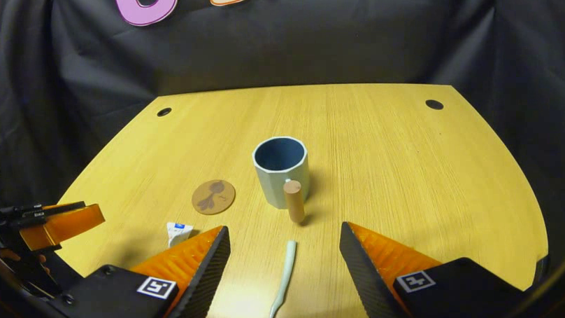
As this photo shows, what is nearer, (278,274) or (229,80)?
(278,274)

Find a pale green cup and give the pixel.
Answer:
(281, 169)

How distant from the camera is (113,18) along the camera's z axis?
0.449m

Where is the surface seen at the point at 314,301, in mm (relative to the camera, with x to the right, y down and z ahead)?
(40, 212, 233)

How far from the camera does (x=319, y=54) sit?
0.586 metres

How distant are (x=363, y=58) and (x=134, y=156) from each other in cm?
73.2

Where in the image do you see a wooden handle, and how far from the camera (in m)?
[294, 200], 0.270 m

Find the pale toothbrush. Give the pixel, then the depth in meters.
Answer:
(282,287), 0.251 meters

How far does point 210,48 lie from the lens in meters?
0.588

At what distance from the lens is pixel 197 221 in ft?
1.157

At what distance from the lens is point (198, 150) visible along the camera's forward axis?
50.2 centimetres

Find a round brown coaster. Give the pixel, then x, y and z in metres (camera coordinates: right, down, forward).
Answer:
[213,196], at (-0.124, 0.079, 0.389)

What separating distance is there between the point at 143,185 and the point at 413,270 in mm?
504

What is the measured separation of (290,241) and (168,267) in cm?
23.3

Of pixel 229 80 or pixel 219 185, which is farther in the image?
pixel 229 80

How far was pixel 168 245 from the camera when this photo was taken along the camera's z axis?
0.316 m

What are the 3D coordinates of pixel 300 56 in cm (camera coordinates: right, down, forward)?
(5.4, -34.1, 59.6)

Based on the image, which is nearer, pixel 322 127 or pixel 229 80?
pixel 322 127

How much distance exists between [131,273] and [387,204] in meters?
0.351

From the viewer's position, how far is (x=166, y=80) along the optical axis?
0.677 meters

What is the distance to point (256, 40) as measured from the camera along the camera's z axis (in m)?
0.564
